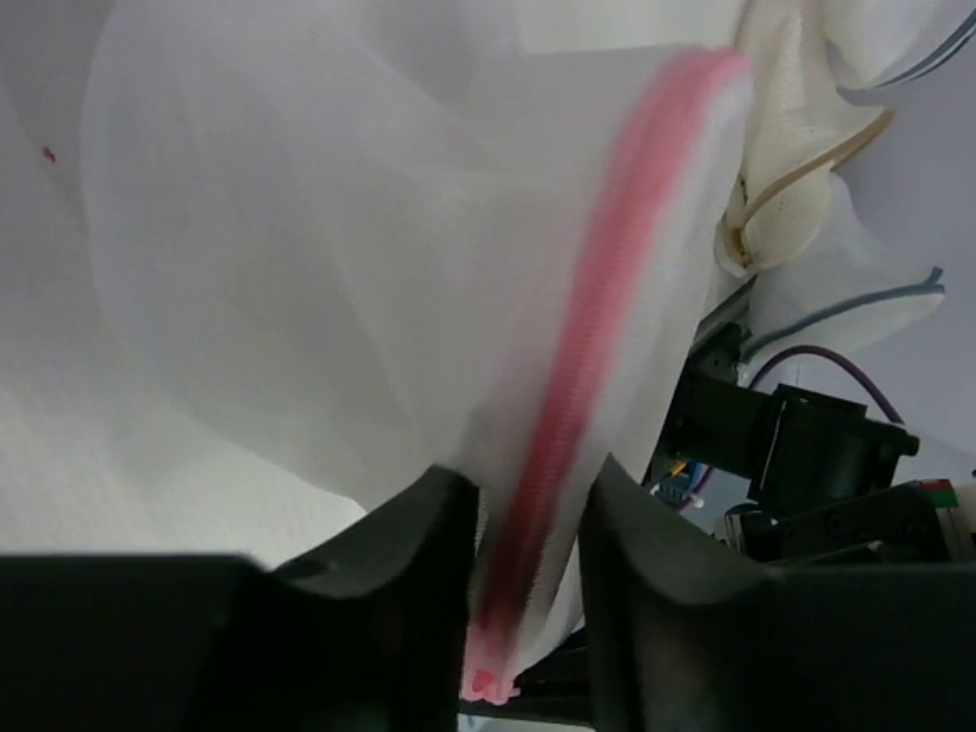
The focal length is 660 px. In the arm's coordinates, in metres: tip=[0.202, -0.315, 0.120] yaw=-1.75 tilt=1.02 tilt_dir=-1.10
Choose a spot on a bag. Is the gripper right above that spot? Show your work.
Bag: at (318, 208)
Where the gripper would land: (293, 365)
Error right in the picture: about 0.010 m
Error up in the picture: about 0.047 m
Picture right, in the arm's axes = (cos(yaw), sin(yaw)) = (cos(-1.75), sin(-1.75)) = (-0.178, -0.984)
Picture up, in the arm's axes = (-sin(yaw), cos(yaw)) = (0.984, -0.178)
Move = error right * picture right + error up * picture up = 0.010 * (-0.178, -0.984) + 0.047 * (0.984, -0.178) = (0.044, -0.018) m
Target = tip + move = (0.202, -0.315) + (0.044, -0.018) = (0.246, -0.333) m
Length of the move = sqrt(0.044^2 + (-0.018)^2) = 0.048 m
Lined up (within 0.02 m)? 0.048 >= 0.02, so no
